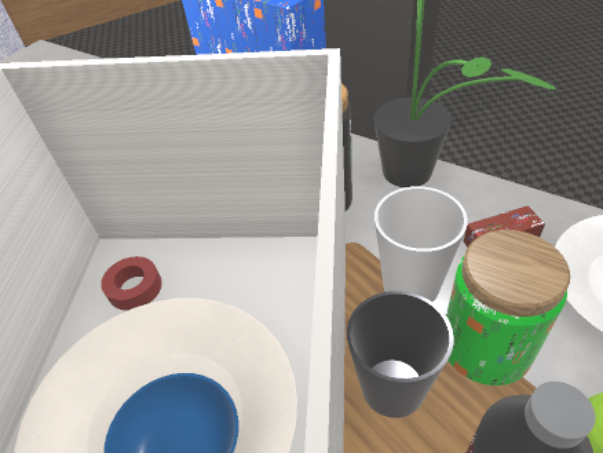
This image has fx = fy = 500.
In this image, the depth of the bowl at x=171, y=439 is roughly 409 millimeters.
The direct distance between pixel x=88, y=285 and the plate at x=86, y=409 works out to 152 millimeters.
The camera's distance to the plate at x=86, y=409 comes out to 437 millimeters.
Along the camera's viewing axis, pixel x=55, y=405 is 432 millimeters out.
